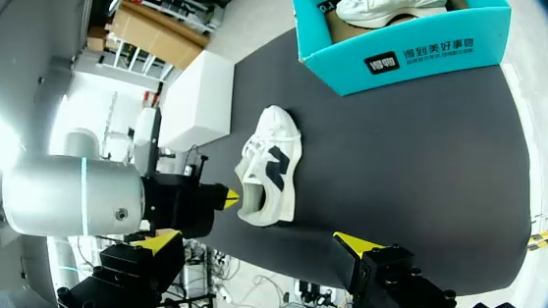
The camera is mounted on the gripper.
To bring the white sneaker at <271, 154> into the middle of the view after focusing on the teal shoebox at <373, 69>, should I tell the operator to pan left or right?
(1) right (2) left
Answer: (2)
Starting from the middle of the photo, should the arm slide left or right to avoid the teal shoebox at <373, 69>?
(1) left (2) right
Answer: (1)
